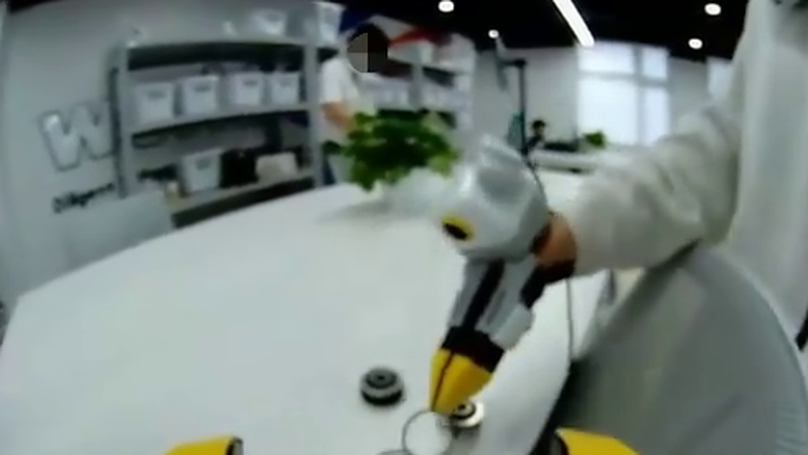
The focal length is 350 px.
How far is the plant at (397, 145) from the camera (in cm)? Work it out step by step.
Actual size ≈ 29.1 cm
Opposite edges: (343, 156), (444, 136)
Size in pixels = √((444 − 343)² + (156 − 136)²) = 103 px
Depth = focal length × actual size / size in pixels = 350 × 29.1 / 103 = 98.9 cm
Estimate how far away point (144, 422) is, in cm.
28.7
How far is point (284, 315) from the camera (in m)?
0.50
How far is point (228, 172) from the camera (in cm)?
225.1
